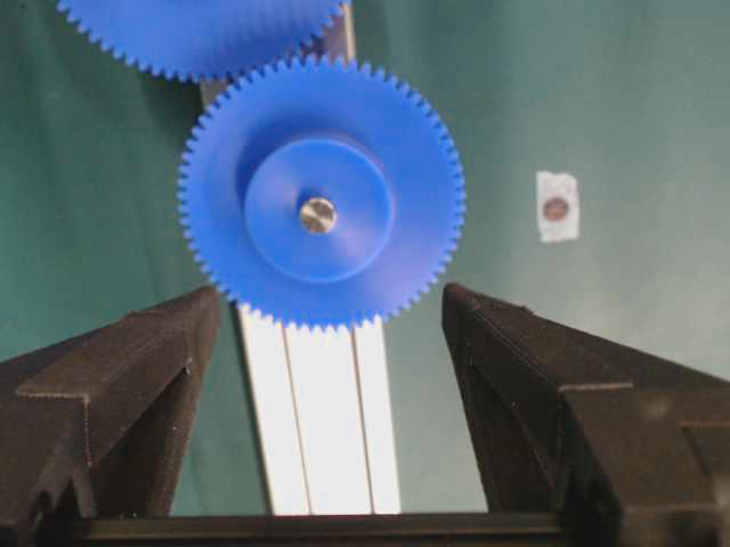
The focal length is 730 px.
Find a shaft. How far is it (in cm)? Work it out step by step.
Position in the image: (317, 215)
Edges: (318, 197), (318, 233)
Span in pixels = 233 - 197 = 36 px
Actual span: about 1.0 cm
Distance from the camera = focal length * actual span / span in pixels = 730 * 1.0 / 36 = 20.3 cm
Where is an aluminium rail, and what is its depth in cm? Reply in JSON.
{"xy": [325, 433], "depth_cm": 36.6}
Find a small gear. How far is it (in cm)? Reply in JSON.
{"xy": [322, 192], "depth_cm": 21.2}
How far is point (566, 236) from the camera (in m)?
0.34
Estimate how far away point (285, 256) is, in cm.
21.8
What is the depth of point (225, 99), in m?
0.22
